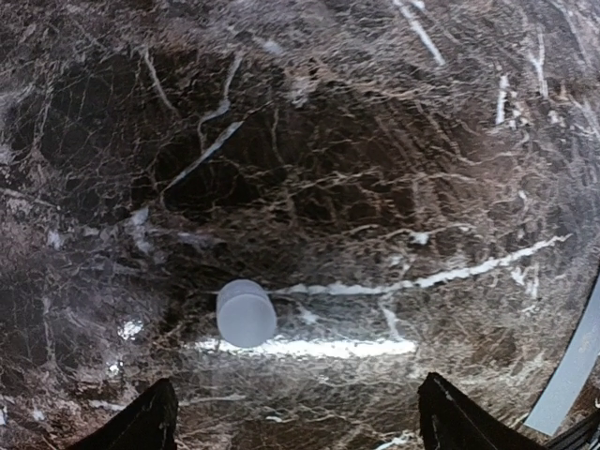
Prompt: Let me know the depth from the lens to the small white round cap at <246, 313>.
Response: approx. 11.9 centimeters

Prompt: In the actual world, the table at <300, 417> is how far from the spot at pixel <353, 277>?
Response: approx. 8.3 centimeters

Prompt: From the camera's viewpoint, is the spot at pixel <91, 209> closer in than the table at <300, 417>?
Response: yes

